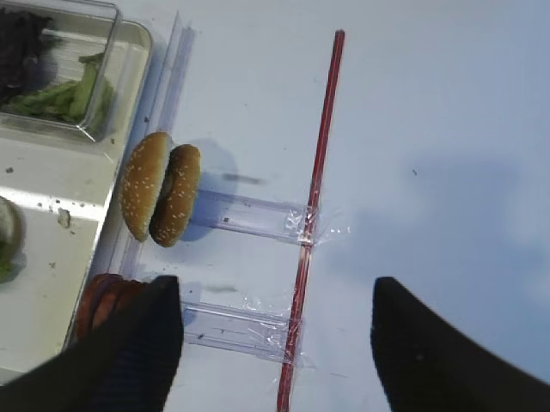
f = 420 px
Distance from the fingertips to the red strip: 29.5 centimeters.
